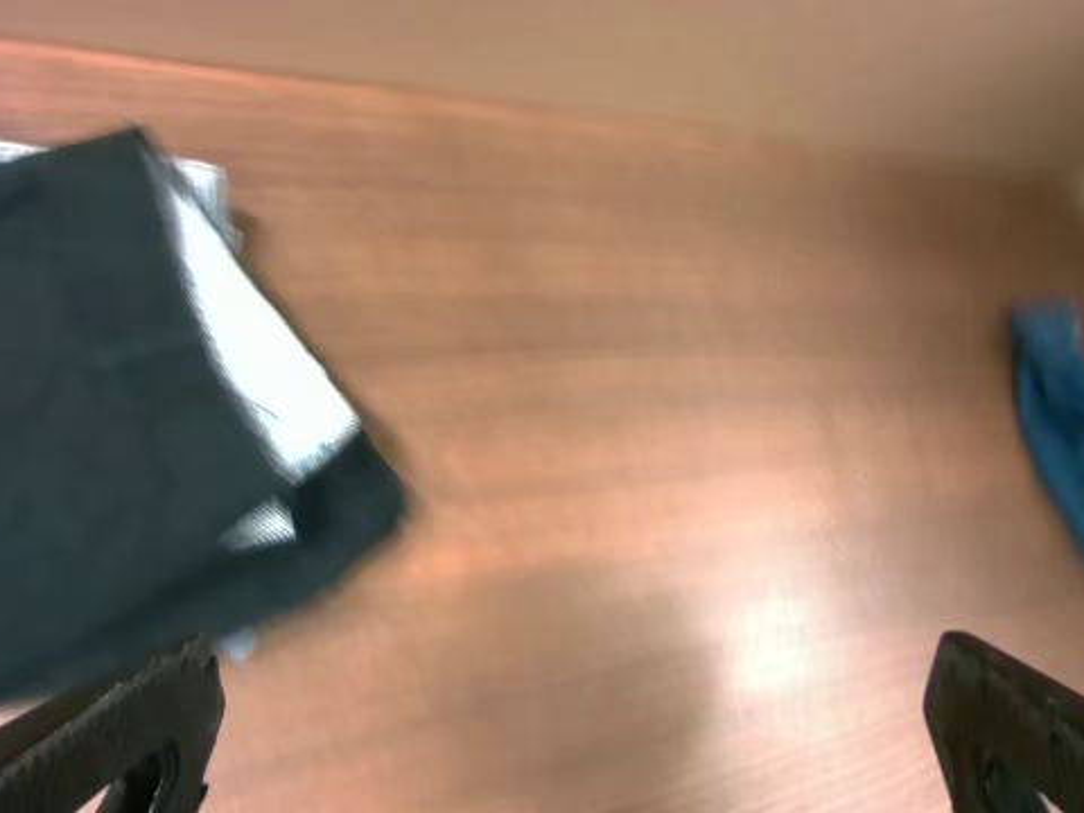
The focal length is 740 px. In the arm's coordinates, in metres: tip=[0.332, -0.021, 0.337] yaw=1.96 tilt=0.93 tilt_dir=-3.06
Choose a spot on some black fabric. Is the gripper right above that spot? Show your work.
Black fabric: pixel (64, 466)
Going straight down, the gripper lands at: (327, 710)
Offset right in the image ≈ -0.125 m
Offset up in the image ≈ 0.088 m
Image right, in the arm's axes = (cos(yaw), sin(yaw)) = (cos(1.96), sin(1.96)) = (-0.379, 0.925)
Image up, in the arm's axes = (-sin(yaw), cos(yaw)) = (-0.925, -0.379)
Move = offset right × image right + offset up × image up = -0.125 × (-0.379, 0.925) + 0.088 × (-0.925, -0.379) = (-0.034, -0.149) m
New position = tip + move = (0.332, -0.021) + (-0.034, -0.149) = (0.298, -0.170) m
Length of the move = √((-0.034)² + (-0.149)²) = 0.153 m
Lined up (within 0.02 m)? 0.153 ≥ 0.02, so no
